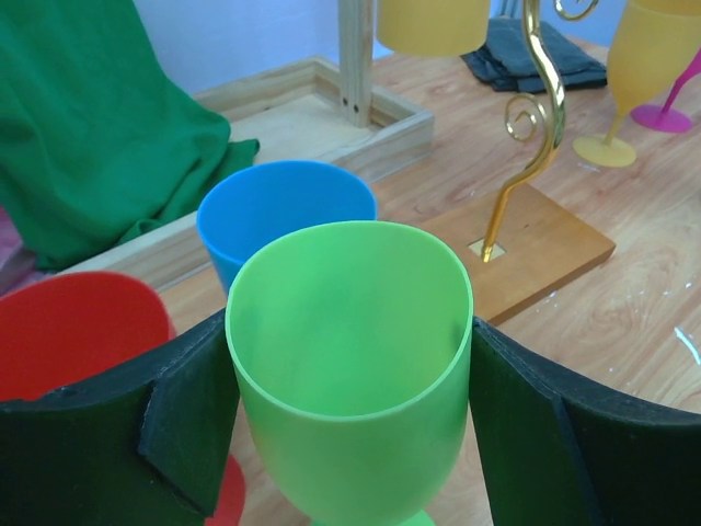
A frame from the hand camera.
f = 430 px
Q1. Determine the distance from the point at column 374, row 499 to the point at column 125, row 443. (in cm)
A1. The estimated distance from the point at column 125, row 443 to the point at column 374, row 499 is 7.0 cm.

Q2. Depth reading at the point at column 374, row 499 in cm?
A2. From where the picture was taken, the point at column 374, row 499 is about 11.4 cm away.

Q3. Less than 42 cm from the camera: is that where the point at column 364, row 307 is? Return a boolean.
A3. True

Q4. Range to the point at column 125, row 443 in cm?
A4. The distance from the camera to the point at column 125, row 443 comes out to 6.9 cm.

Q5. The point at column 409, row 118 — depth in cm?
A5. The estimated depth of the point at column 409, row 118 from the camera is 48.7 cm.

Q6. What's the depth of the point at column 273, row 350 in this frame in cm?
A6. From the viewpoint of this photo, the point at column 273, row 350 is 15.8 cm away.

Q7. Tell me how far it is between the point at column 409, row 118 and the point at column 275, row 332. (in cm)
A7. As the crow flies, the point at column 409, row 118 to the point at column 275, row 332 is 39.2 cm.

